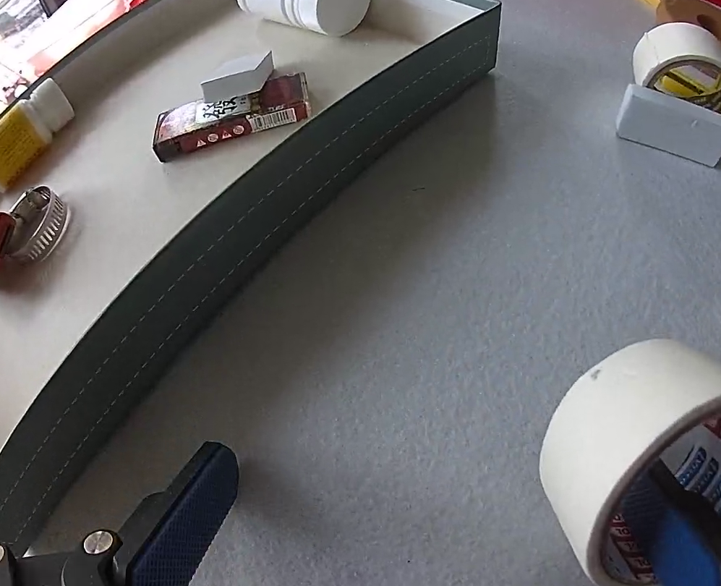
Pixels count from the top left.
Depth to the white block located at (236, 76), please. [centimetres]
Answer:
About 15.0cm from the camera.
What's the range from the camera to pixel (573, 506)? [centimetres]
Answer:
The camera is 7.0cm from pixel (573, 506).
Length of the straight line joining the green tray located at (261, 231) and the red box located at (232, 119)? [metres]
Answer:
Best guess: 0.061m.
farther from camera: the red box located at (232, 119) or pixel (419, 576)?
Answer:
The red box located at (232, 119) is further.
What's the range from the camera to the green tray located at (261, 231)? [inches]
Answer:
Around 5.2in.
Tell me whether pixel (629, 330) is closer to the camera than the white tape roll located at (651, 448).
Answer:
No
